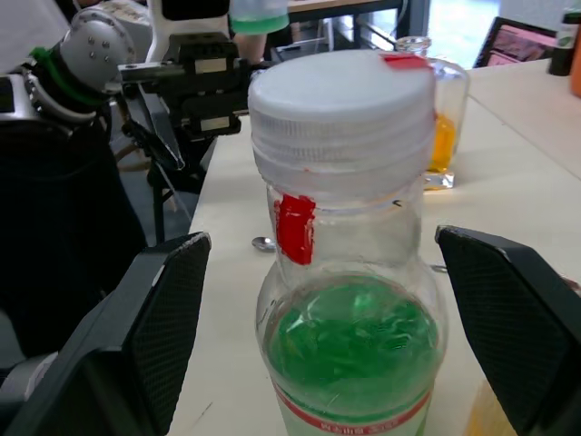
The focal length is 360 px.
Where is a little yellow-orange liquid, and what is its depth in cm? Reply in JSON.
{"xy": [445, 140], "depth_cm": 32.7}
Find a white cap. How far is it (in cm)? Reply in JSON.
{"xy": [341, 120], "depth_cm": 6.0}
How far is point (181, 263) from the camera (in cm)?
7.9
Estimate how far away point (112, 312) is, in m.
0.061
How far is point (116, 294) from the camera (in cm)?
6.4
